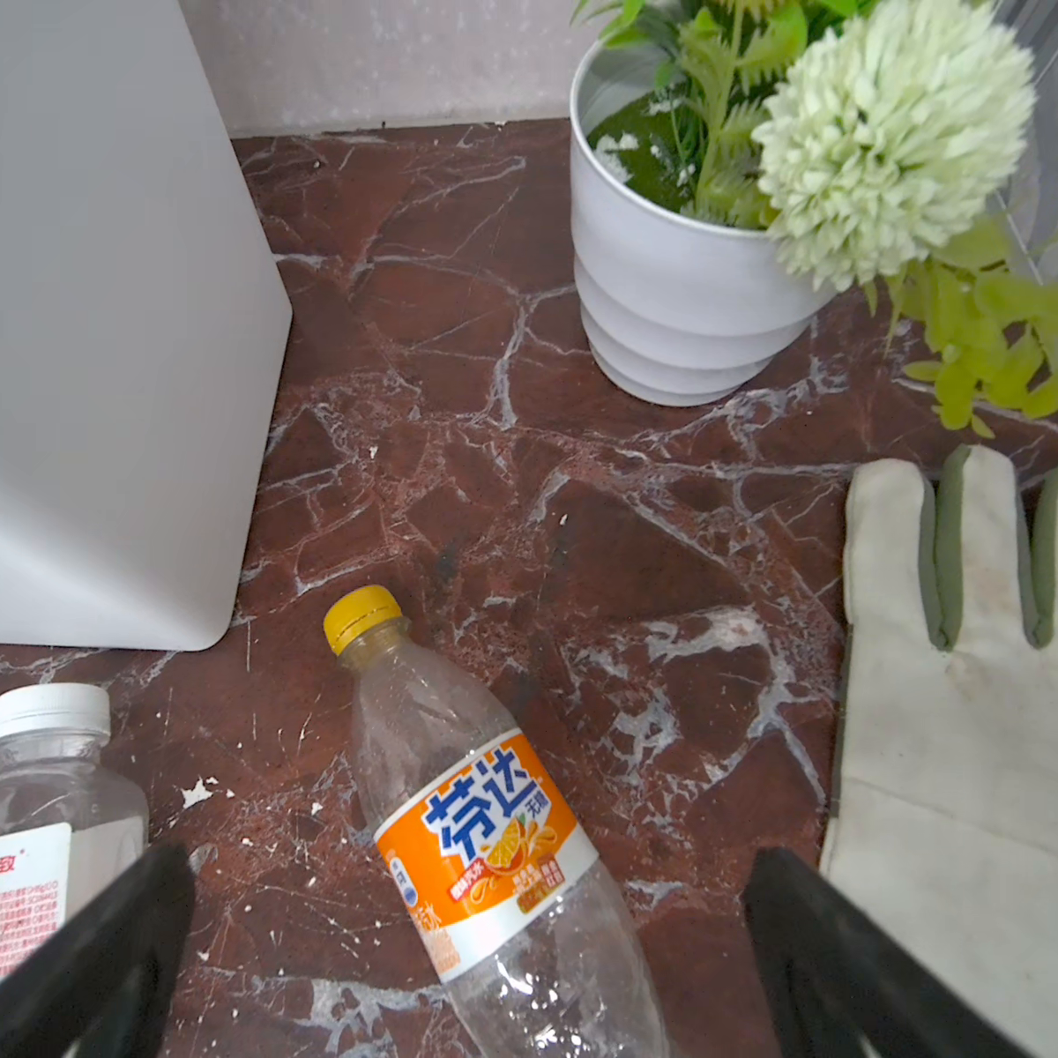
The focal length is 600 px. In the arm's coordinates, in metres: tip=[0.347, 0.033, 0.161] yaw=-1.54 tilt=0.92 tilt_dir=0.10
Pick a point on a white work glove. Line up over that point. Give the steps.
White work glove: pixel (1050, 839)
Going straight down, the gripper lands at: (483, 859)
Error right in the picture ≈ 0.197 m
Error up in the picture ≈ 0.004 m
Picture right, in the arm's axes = (cos(yaw), sin(yaw)) = (cos(-1.54), sin(-1.54)) = (0.031, -1.000)
Picture up, in the arm's axes = (-sin(yaw), cos(yaw)) = (1.000, 0.031)
Move = error right × picture right + error up × picture up = 0.197 × (0.031, -1.000) + 0.004 × (1.000, 0.031) = (0.010, -0.197) m
New position = tip + move = (0.347, 0.033) + (0.010, -0.197) = (0.357, -0.164) m
Distance to move = √(0.010² + (-0.197)²) = 0.197 m
Already lined up (within 0.02 m)? 0.197 ≥ 0.02, so no
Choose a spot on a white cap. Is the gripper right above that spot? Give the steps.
White cap: pixel (45, 707)
Going straight down, the gripper lands at: (483, 859)
Error right in the picture ≈ -0.167 m
Error up in the picture ≈ 0.048 m
Picture right, in the arm's axes = (cos(yaw), sin(yaw)) = (cos(-1.54), sin(-1.54)) = (0.031, -1.000)
Picture up, in the arm's axes = (-sin(yaw), cos(yaw)) = (1.000, 0.031)
Move = error right × picture right + error up × picture up = -0.167 × (0.031, -1.000) + 0.048 × (1.000, 0.031) = (0.043, 0.168) m
New position = tip + move = (0.347, 0.033) + (0.043, 0.168) = (0.390, 0.201) m
Distance to move = √(0.043² + 0.168²) = 0.173 m
Lined up (within 0.02 m)? 0.173 ≥ 0.02, so no
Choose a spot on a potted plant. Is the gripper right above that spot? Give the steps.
Potted plant: pixel (797, 141)
Going straight down, the gripper lands at: (483, 859)
Error right in the picture ≈ 0.092 m
Error up in the picture ≈ 0.161 m
Picture right, in the arm's axes = (cos(yaw), sin(yaw)) = (cos(-1.54), sin(-1.54)) = (0.031, -1.000)
Picture up, in the arm's axes = (-sin(yaw), cos(yaw)) = (1.000, 0.031)
Move = error right × picture right + error up × picture up = 0.092 × (0.031, -1.000) + 0.161 × (1.000, 0.031) = (0.164, -0.087) m
New position = tip + move = (0.347, 0.033) + (0.164, -0.087) = (0.511, -0.054) m
Distance to move = √(0.164² + (-0.087)²) = 0.186 m
Lined up (within 0.02 m)? 0.186 ≥ 0.02, so no
